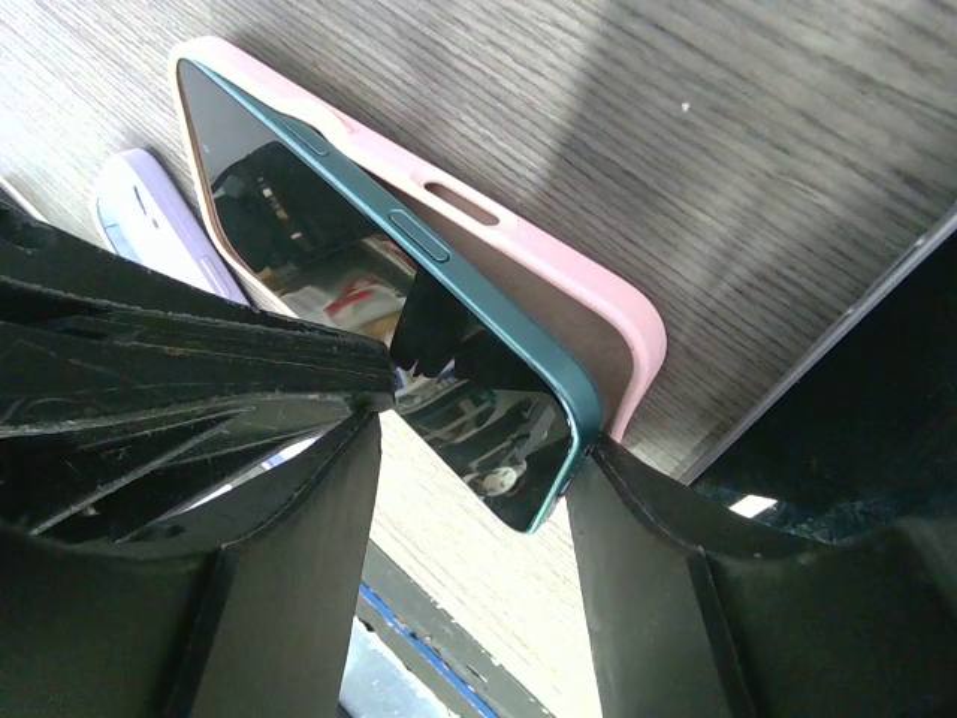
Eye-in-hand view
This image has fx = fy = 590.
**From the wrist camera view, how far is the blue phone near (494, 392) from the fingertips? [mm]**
29mm

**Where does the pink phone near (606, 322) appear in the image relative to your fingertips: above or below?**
Above

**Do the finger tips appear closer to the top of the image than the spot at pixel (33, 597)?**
Yes

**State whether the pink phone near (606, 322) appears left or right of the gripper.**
Right

